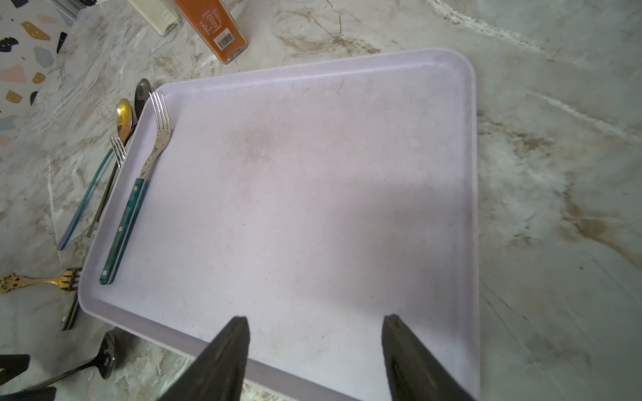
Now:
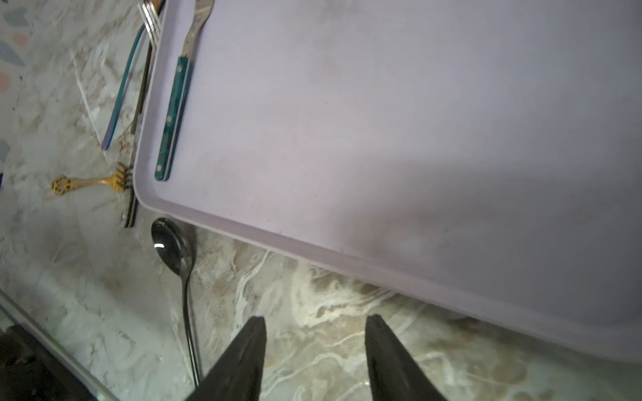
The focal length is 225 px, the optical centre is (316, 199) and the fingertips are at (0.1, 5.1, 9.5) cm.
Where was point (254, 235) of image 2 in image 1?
[178, 342]
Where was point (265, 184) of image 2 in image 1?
[193, 292]
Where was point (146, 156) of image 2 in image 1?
[95, 261]
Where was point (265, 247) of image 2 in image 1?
[183, 355]
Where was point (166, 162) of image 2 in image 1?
[112, 268]
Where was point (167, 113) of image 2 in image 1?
[120, 224]
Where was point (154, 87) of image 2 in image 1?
[113, 200]
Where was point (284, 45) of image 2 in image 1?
[218, 177]
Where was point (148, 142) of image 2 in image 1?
[100, 247]
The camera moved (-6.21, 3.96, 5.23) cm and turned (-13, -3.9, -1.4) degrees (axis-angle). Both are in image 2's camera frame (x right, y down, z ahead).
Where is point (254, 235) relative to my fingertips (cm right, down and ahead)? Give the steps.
In image 1: (178, 342)
Lens distortion: small
With the camera's turn undone = (178, 342) rotated by (13, 3.9, 1.4) degrees = (208, 272)
Parallax in x = 208 − 254 = -46 px
Pixels from centre = 208 − 316 = -108 px
Depth = (focal length × move right − pixels from centre × move ahead) / parallax = (225 × (-6.21) − (-108) × 5.23) / (-46) = (-1397.25 − (-564.84)) / (-46) = -832.41 / (-46) = 18.1 cm
Right of the camera ≈ -5.0 cm
Down from the camera ≈ 2.7 cm
From the fingertips = (right, down, depth) − fingertips = (-5.0, 2.7, 18.1) − (0.1, 5.1, 9.5) = (-5.1, -2.4, 8.6) cm
Would the fingertips close on that exact spot? no
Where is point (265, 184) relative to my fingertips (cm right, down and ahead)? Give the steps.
In image 1: (193, 292)
Lens distortion: small
With the camera's turn undone = (193, 292) rotated by (13, 3.9, 1.4) degrees = (217, 232)
Parallax in x = 217 − 265 = -48 px
Pixels from centre = 217 − 316 = -99 px
Depth = (focal length × move right − pixels from centre × move ahead) / parallax = (225 × (-6.21) − (-99) × 5.23) / (-48) = (-1397.25 − (-517.77)) / (-48) = -879.48 / (-48) = 18.3 cm
Right of the camera = (x − centre x) × depth / focal length = (265 − 316) × 18.3 / 225 = -4.1 cm
Down from the camera = (y − centre y) × depth / focal length = (184 − 199) × 18.3 / 225 = -1.2 cm
From the fingertips = (right, down, depth) − fingertips = (-4.1, -1.2, 18.3) − (0.1, 5.1, 9.5) = (-4.2, -6.3, 8.8) cm
Would the fingertips close on that exact spot? no
